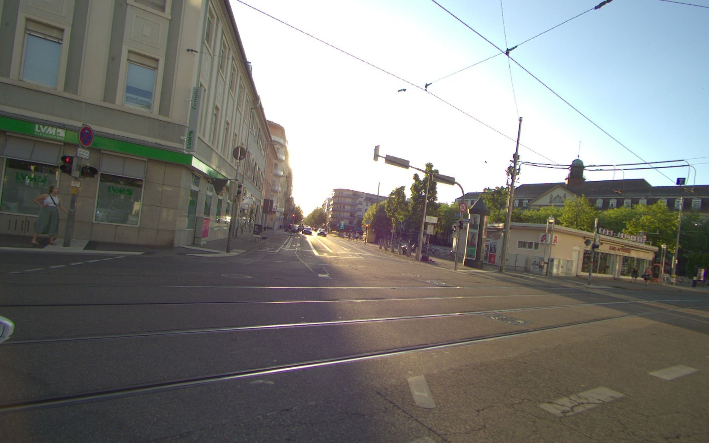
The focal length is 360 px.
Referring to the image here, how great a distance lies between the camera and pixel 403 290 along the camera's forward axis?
1126 cm

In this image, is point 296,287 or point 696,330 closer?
point 296,287

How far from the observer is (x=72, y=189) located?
1128 centimetres

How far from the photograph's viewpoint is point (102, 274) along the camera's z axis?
8.04 metres

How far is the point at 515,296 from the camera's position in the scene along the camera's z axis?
13.2 metres

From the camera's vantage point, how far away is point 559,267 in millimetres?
29870

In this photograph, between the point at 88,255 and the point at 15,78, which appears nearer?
the point at 88,255

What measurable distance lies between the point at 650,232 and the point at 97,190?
56406 millimetres

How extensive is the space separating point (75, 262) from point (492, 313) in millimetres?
10625

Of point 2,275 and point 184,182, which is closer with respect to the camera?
point 2,275

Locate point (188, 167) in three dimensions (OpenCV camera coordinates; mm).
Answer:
(-6675, -2469, 14523)

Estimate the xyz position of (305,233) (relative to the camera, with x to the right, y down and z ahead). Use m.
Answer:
(-8.26, 0.29, 58.95)

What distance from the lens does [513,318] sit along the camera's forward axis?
8632 mm

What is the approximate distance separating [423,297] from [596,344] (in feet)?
13.7

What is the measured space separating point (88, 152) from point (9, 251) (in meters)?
4.65

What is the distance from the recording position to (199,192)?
17.5 meters

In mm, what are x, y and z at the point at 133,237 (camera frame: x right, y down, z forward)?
(-8567, 247, 14031)

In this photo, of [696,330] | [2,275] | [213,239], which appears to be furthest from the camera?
[213,239]

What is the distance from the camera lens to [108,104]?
13.4m

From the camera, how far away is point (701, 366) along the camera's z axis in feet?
20.6

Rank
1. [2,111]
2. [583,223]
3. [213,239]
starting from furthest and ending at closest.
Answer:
[583,223] > [213,239] > [2,111]

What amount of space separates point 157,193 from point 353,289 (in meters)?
9.33

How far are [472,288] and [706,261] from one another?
70430 mm
